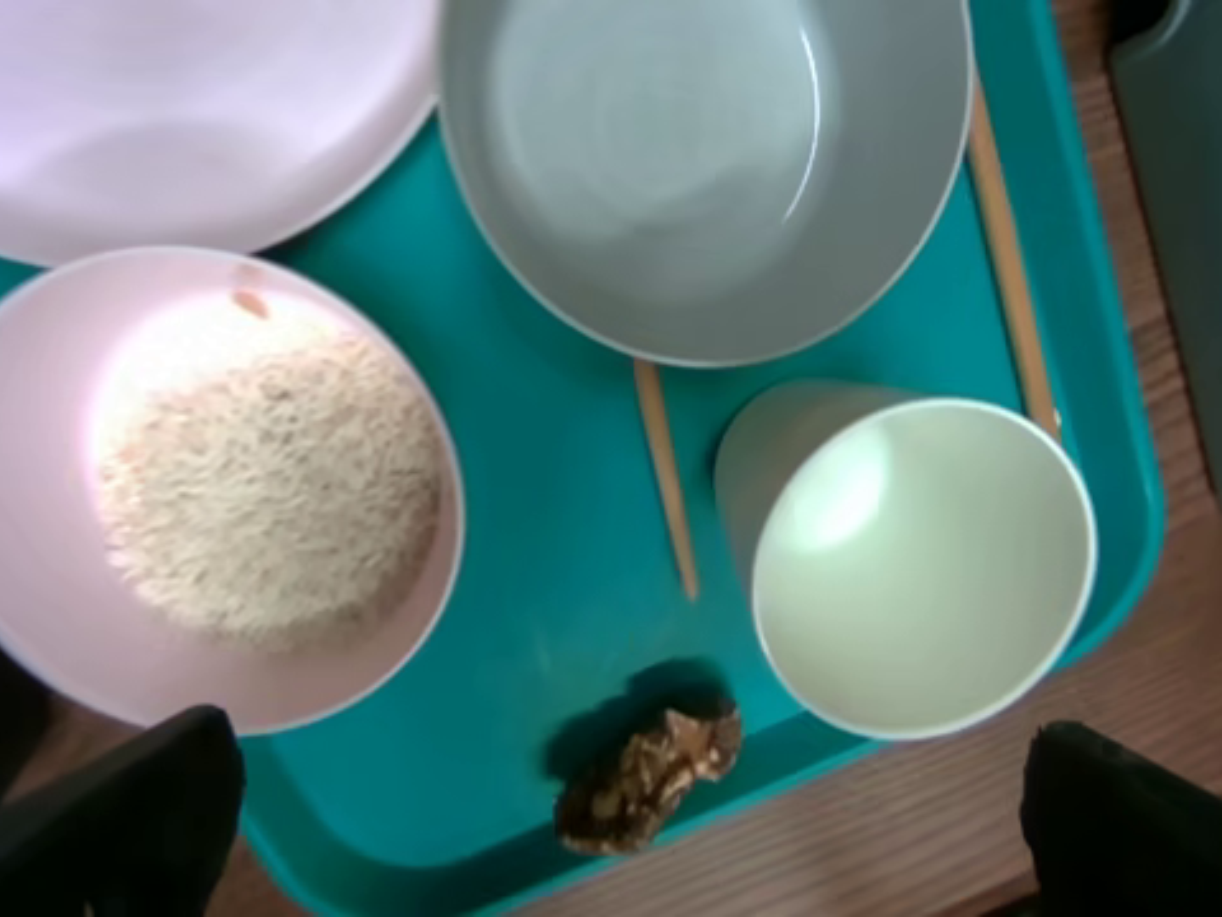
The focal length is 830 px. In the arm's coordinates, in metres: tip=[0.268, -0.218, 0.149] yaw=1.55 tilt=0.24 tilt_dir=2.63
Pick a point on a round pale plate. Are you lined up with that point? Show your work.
Round pale plate: at (64, 128)
Where the gripper would land: (574, 446)
Offset right in the image ≈ -0.127 m
Offset up in the image ≈ 0.084 m
Image right, in the arm's axes = (cos(yaw), sin(yaw)) = (cos(1.55), sin(1.55)) = (0.021, 1.000)
Image up, in the arm's axes = (-sin(yaw), cos(yaw)) = (-1.000, 0.021)
Move = offset right · image right + offset up · image up = -0.127 · (0.021, 1.000) + 0.084 · (-1.000, 0.021) = (-0.087, -0.125) m
Goal = tip + move = (0.268, -0.218) + (-0.087, -0.125) = (0.181, -0.343) m
Distance to move = √((-0.087)² + (-0.125)²) = 0.152 m
Lined up (within 0.02 m)? 0.152 ≥ 0.02, so no
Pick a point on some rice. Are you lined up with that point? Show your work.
Rice: at (268, 462)
Where the gripper would land: (574, 446)
Offset right in the image ≈ -0.082 m
Offset up in the image ≈ 0.000 m
Image right, in the arm's axes = (cos(yaw), sin(yaw)) = (cos(1.55), sin(1.55)) = (0.021, 1.000)
Image up, in the arm's axes = (-sin(yaw), cos(yaw)) = (-1.000, 0.021)
Move = offset right · image right + offset up · image up = -0.082 · (0.021, 1.000) + 0.000 · (-1.000, 0.021) = (-0.002, -0.082) m
Goal = tip + move = (0.268, -0.218) + (-0.002, -0.082) = (0.266, -0.300) m
Distance to move = √((-0.002)² + (-0.082)²) = 0.082 m
Lined up (within 0.02 m)? 0.082 ≥ 0.02, so no
